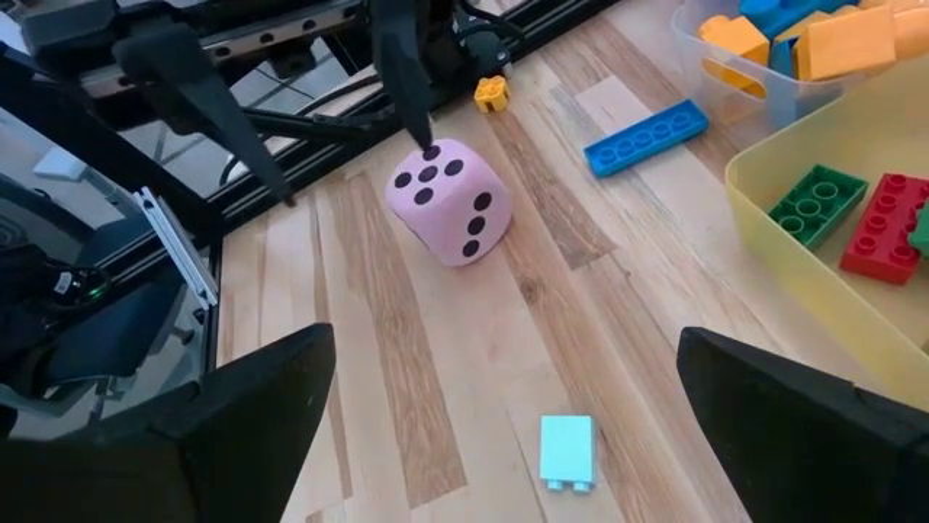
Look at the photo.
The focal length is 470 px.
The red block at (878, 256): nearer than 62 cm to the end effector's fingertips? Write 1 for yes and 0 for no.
1
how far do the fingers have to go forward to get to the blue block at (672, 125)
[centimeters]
31.3 cm more.
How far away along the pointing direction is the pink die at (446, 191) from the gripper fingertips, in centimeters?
26.0 cm in the pointing direction.
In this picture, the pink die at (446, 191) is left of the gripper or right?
The pink die at (446, 191)? left.
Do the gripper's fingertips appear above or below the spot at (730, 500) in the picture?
In the picture, the gripper's fingertips are above the spot at (730, 500).
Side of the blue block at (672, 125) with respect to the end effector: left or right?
I'm going with right.
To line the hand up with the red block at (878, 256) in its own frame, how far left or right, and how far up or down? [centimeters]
Move 22.9 cm to the right and 3.6 cm down.
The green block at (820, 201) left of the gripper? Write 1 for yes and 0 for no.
0
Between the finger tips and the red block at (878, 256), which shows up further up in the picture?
In the picture, the red block at (878, 256) appears further up.
